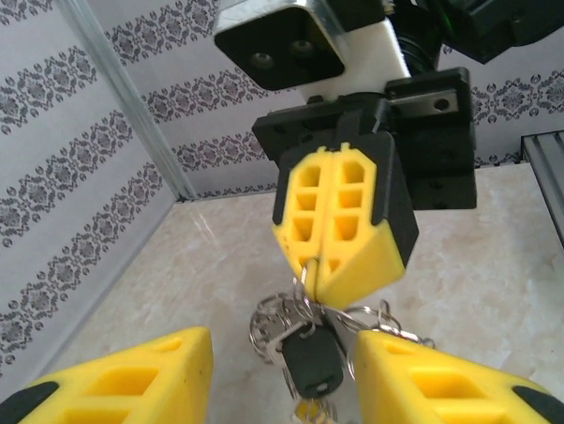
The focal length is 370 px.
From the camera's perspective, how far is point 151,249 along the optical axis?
74.9cm

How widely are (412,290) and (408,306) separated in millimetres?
25

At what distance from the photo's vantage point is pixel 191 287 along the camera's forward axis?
2.003ft

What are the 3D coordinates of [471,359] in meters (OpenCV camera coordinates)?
(0.194, 0.151, 0.373)

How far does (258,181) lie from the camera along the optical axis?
857 mm

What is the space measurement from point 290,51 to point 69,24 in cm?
75.5

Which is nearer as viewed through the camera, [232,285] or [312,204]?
[312,204]

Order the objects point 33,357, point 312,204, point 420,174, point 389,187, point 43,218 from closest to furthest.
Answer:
point 389,187 < point 312,204 < point 420,174 < point 33,357 < point 43,218

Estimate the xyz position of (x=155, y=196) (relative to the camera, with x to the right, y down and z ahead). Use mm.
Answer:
(-297, -36, 862)

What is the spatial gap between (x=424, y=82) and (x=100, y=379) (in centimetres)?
15.5

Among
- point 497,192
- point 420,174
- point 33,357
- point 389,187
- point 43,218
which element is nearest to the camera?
point 389,187

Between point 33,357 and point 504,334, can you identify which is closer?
point 504,334

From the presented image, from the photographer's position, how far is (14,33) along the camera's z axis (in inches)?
23.85

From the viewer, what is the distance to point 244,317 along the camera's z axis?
0.520 metres

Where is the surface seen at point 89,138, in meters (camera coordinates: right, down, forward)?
(-0.378, -0.144, 0.717)

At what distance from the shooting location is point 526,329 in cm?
37.7

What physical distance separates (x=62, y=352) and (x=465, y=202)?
663 mm

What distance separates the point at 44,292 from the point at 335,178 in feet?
2.113

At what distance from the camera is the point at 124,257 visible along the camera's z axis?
0.756m

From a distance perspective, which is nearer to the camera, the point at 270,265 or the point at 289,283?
the point at 289,283

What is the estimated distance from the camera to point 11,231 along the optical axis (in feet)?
1.893

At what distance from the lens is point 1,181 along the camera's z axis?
0.571 meters

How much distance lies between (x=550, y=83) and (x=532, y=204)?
204mm
